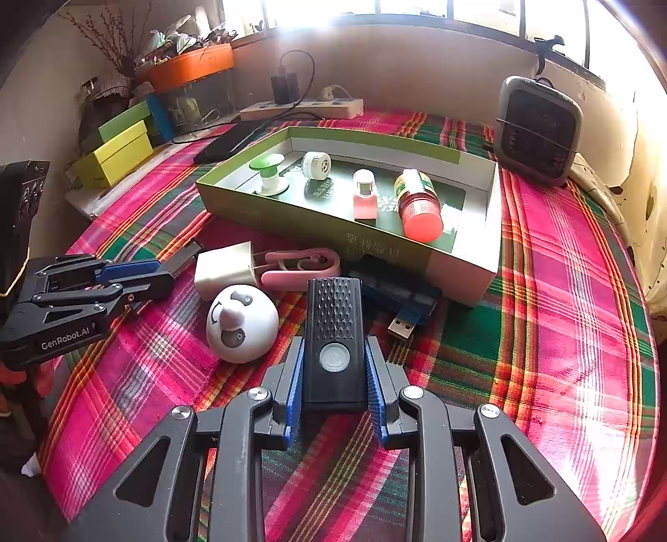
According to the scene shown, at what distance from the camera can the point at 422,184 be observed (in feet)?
0.557

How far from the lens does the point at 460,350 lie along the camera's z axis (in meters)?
0.125

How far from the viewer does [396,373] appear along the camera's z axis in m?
0.091

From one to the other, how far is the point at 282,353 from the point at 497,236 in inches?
5.59

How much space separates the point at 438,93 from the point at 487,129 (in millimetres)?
115

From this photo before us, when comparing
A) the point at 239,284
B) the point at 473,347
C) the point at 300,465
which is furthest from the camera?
the point at 239,284

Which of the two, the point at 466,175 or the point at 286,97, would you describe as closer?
the point at 466,175

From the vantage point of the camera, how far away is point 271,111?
0.419 meters

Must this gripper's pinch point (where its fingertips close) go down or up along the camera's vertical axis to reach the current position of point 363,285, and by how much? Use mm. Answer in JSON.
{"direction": "up", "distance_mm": 33}

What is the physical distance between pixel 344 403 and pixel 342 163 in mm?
240

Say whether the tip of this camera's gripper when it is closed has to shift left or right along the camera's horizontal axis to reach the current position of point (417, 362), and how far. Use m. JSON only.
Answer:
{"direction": "right", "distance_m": 0.043}

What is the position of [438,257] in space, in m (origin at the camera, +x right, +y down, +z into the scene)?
(0.056, -0.012, 0.127)

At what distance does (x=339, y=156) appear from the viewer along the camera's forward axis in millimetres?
268

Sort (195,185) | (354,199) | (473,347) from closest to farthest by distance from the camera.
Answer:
(473,347)
(354,199)
(195,185)

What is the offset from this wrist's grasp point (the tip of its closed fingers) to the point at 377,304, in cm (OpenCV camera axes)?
(2.5, -2.2, 2.0)

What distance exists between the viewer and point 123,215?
0.267m

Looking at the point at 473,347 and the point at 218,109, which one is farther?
the point at 218,109

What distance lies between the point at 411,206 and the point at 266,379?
0.449 ft

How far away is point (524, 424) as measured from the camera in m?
0.091

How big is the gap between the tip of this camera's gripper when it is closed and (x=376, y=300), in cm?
3.7

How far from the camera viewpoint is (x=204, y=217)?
22.4 cm

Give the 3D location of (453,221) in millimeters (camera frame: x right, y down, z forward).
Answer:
(99, -48, 188)

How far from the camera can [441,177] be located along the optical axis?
22.7 centimetres

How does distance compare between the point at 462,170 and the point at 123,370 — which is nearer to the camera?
the point at 123,370

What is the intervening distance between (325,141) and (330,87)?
255mm

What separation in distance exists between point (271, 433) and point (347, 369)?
0.045 metres

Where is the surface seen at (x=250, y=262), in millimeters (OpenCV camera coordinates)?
(-50, -11, 152)
